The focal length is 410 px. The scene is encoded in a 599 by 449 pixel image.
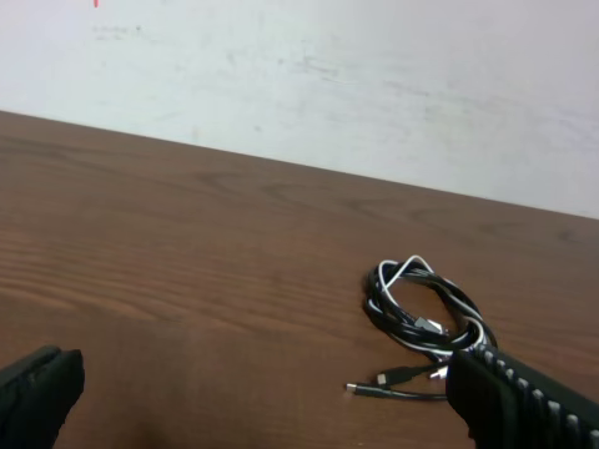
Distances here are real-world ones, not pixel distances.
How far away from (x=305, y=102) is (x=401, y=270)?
0.944ft

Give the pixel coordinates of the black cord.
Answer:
[370,298]

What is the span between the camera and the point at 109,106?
1.808 feet

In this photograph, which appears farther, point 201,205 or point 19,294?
point 201,205

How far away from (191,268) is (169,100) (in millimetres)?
299

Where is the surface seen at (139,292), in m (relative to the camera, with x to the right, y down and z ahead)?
(-0.132, 0.056, 0.324)

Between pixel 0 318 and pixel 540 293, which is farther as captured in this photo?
pixel 540 293

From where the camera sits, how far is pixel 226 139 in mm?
590

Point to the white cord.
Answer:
(394, 277)

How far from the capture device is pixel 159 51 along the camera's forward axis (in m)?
0.520

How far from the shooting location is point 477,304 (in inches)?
16.73

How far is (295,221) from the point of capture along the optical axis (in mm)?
478

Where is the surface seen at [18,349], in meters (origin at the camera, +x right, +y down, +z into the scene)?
(-0.186, 0.083, 0.253)

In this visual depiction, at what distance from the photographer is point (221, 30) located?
514mm

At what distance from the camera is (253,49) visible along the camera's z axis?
0.530 metres

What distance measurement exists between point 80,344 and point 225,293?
0.120 m

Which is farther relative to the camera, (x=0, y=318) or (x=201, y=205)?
(x=201, y=205)

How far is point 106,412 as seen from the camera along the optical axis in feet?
0.773

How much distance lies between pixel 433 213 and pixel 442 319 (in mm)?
225
